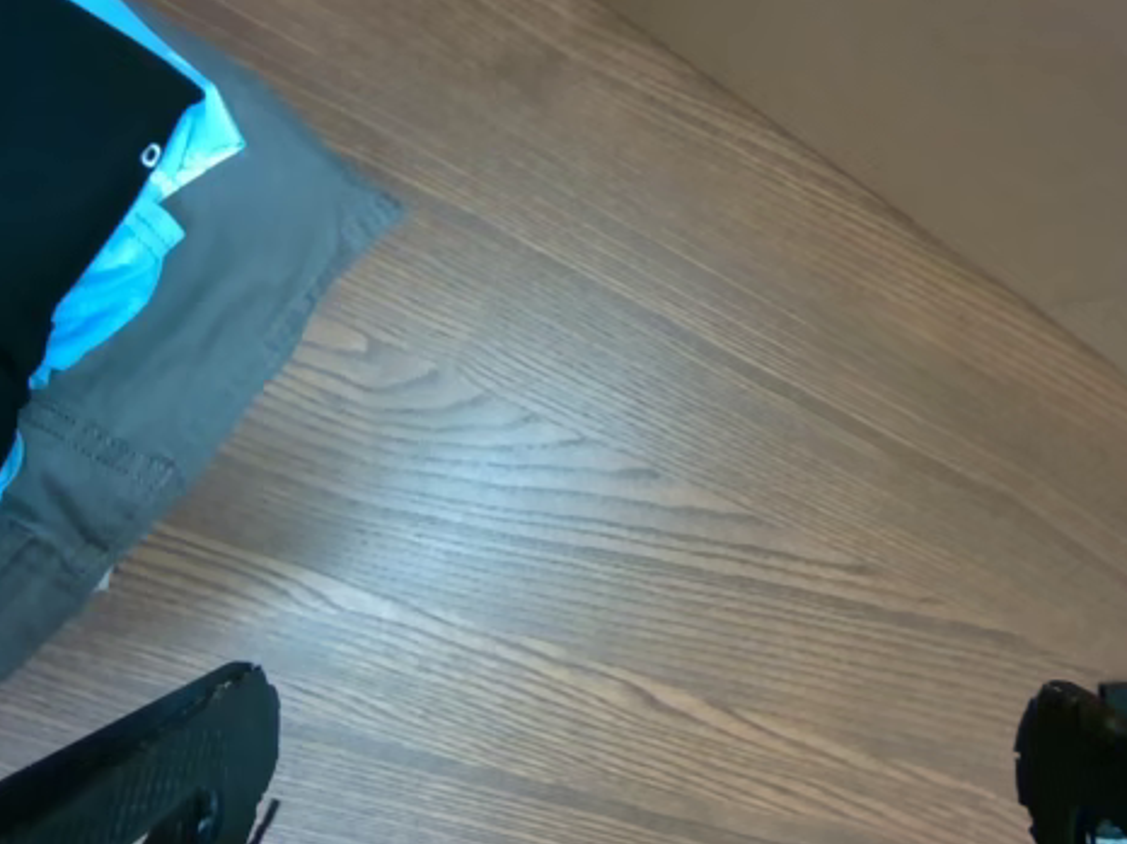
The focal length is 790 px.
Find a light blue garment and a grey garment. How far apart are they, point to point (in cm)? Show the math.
Light blue garment: pixel (105, 303), depth ≈ 30.9 cm
Grey garment: pixel (281, 214), depth ≈ 34.1 cm
Gap in the image plane ≈ 7.1 cm
Depth gap = 34.1 - 30.9 = 3.2 cm
Distance = √(gap in the image plane² + depth gap²) = √(7.1² + 3.2²) = 7.8 cm
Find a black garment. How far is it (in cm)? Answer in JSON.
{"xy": [30, 102], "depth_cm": 26.7}
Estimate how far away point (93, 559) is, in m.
0.302
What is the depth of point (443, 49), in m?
0.442
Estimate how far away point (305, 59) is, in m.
0.410
